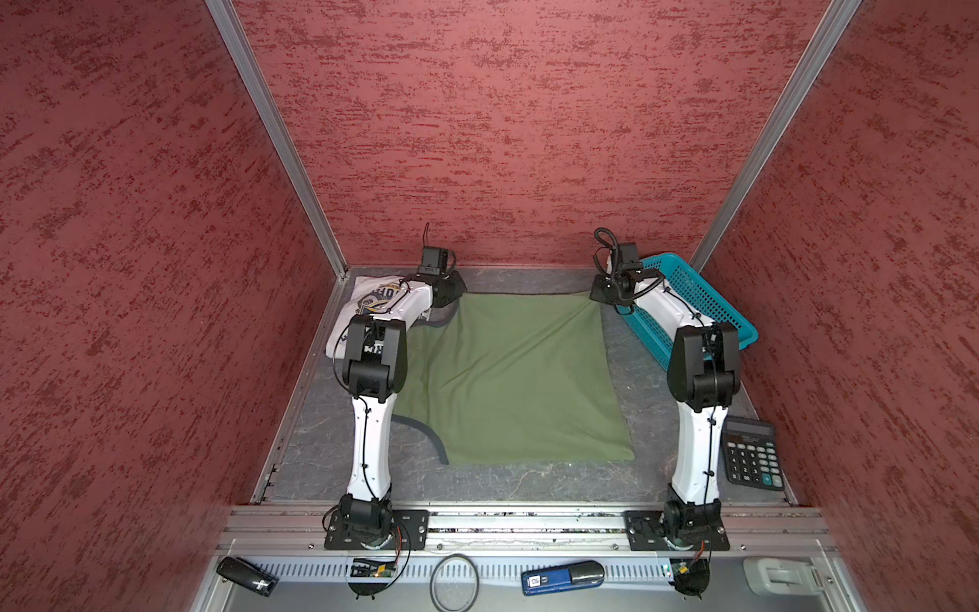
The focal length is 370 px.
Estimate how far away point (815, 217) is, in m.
0.80
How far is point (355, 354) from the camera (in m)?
0.62
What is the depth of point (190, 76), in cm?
66.9
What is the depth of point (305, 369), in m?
1.05
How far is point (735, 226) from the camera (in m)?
1.08
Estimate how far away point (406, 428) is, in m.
0.89
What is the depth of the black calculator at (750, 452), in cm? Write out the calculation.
Actual span ~ 15.2 cm
Edge pixels: (745, 418), (756, 486)
Apparent span = sqrt((756 - 745)**2 + (486 - 418)**2) = 69 px
Depth = focal length * actual span / apparent span = 370 * 15.2 / 69 = 81.5 cm
